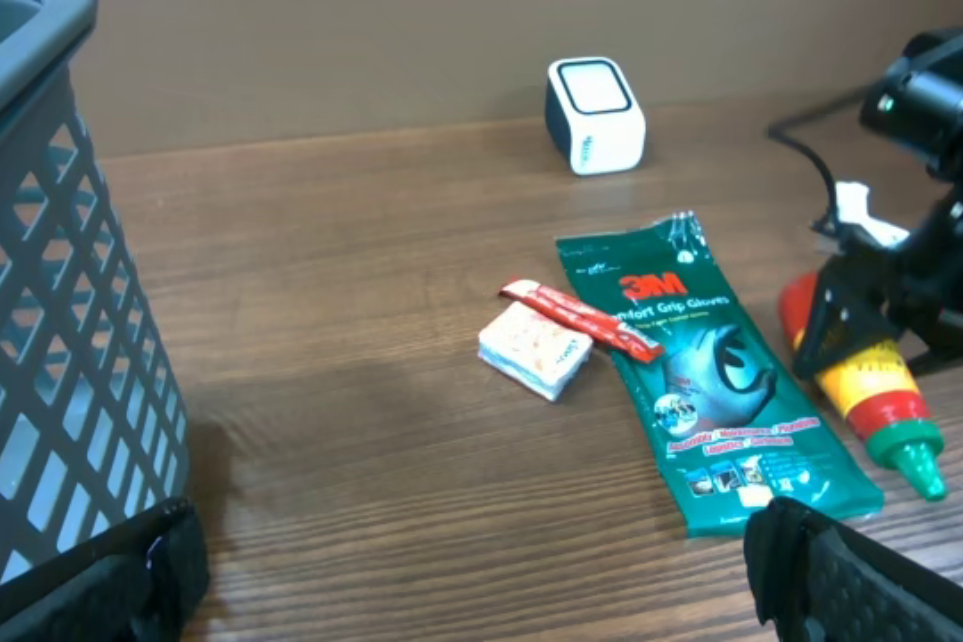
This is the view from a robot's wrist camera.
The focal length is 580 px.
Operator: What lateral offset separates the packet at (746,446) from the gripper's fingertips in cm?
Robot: 17.7 right
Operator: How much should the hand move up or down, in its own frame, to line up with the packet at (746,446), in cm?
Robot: 17.5 down
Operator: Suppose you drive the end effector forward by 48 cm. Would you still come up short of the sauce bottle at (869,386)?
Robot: Nope
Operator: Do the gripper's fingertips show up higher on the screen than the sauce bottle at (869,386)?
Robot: Nope
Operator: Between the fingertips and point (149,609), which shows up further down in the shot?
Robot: Point (149,609)
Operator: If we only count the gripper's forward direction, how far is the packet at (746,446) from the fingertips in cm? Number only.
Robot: 24.4
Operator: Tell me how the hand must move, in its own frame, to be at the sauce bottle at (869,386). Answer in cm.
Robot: 24.5 right, 12.6 down, 24.2 forward
